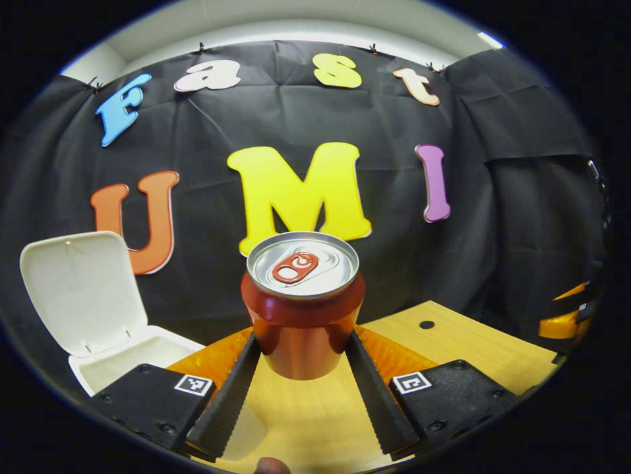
A gripper closing on the lid at (303, 261) needs an opening of about 5 cm.
